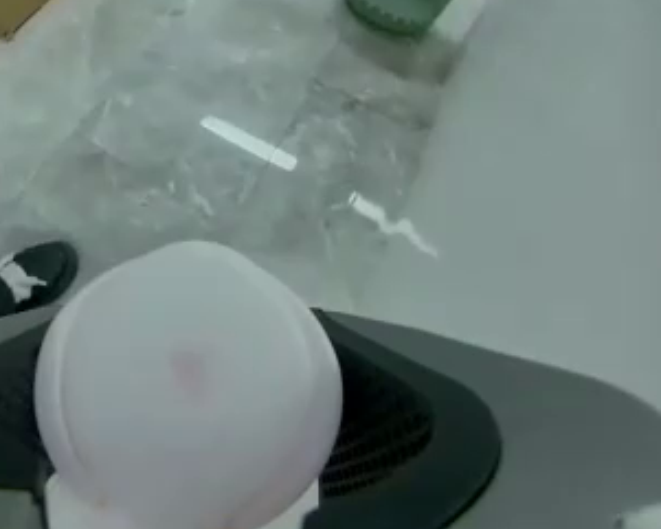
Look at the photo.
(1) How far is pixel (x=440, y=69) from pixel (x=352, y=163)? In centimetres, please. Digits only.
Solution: 40.4
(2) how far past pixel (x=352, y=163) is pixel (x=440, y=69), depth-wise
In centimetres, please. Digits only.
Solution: 12.5
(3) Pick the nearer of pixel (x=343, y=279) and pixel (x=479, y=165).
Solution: pixel (x=479, y=165)
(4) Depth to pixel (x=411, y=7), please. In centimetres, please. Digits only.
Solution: 69.6
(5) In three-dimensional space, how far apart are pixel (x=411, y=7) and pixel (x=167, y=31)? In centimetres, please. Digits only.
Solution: 62.6
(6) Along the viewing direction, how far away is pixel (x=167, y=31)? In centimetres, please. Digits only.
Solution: 58.9
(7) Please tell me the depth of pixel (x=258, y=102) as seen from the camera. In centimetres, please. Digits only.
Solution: 63.2
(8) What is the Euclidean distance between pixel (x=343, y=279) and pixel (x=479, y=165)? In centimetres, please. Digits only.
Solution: 29.3
